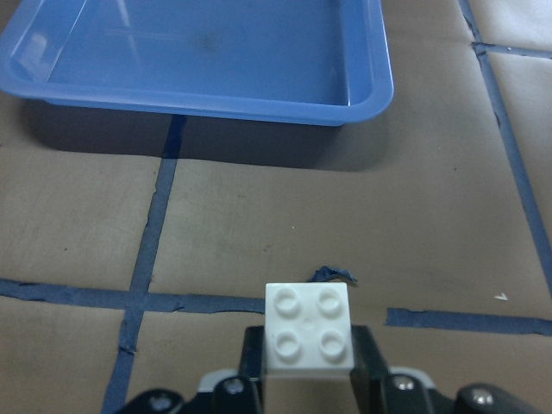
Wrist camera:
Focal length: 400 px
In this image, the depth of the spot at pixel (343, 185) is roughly 26.3 centimetres.
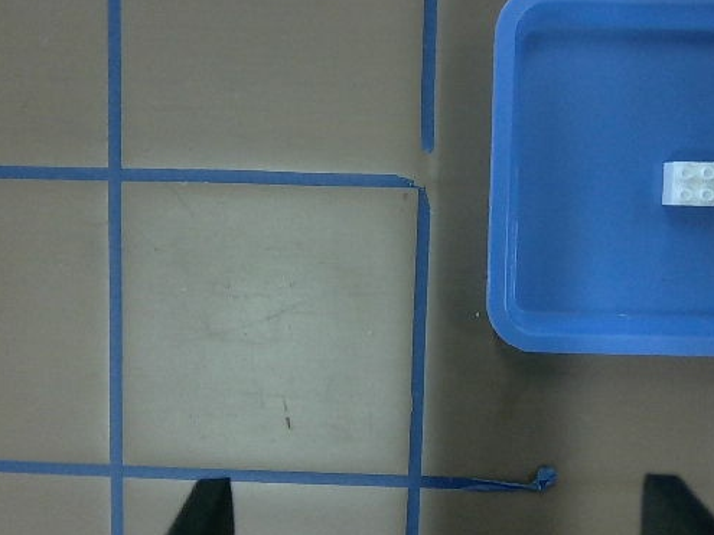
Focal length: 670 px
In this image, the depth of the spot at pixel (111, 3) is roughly 51.1 centimetres.
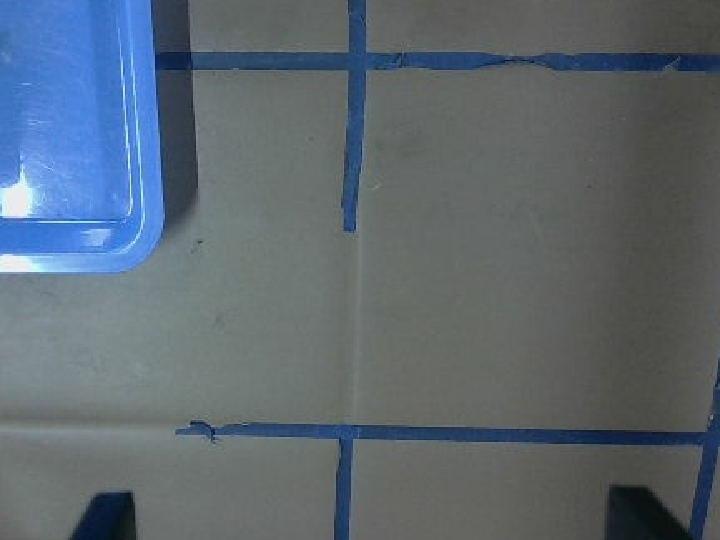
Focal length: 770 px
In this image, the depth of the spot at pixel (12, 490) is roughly 52.8 centimetres.
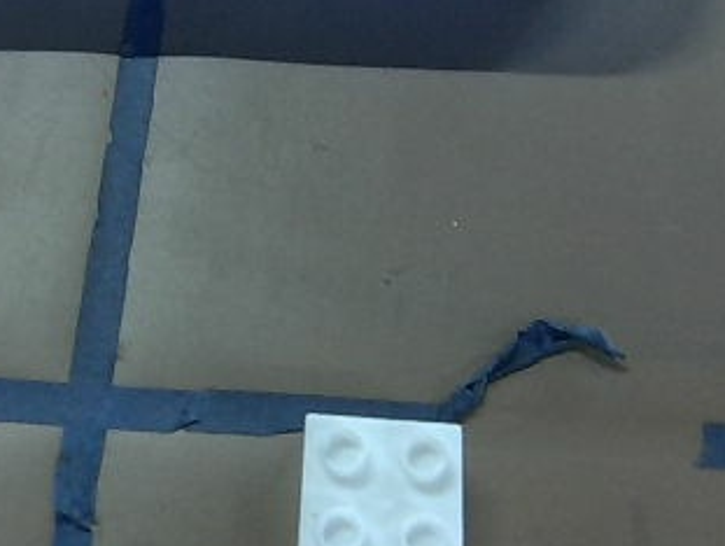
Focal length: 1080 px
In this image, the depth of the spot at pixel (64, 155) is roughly 26.6 centimetres.
